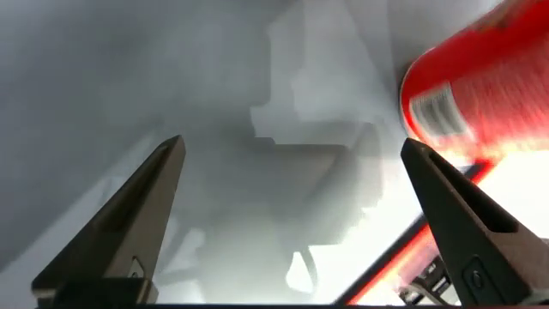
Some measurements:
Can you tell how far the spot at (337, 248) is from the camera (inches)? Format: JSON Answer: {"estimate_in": 6.4}
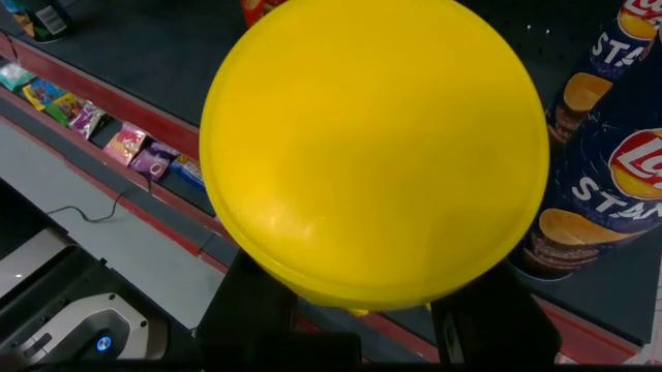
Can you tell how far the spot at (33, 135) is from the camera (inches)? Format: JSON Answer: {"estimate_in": 62.3}
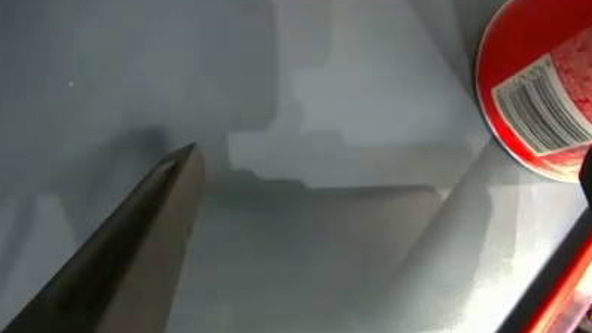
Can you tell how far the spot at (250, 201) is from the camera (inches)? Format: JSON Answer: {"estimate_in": 6.0}
